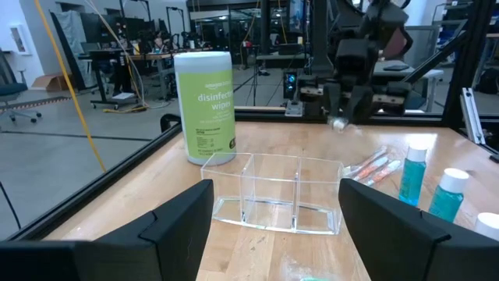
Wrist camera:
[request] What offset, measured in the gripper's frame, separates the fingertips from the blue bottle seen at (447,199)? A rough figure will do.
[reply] 21 cm to the right, 10 cm down and 14 cm forward.
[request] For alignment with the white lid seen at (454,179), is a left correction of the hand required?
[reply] No.
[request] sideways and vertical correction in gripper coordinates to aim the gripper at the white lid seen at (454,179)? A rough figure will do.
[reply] 21 cm to the right and 7 cm down.
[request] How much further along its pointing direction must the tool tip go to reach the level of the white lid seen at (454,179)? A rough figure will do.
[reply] 14 cm.
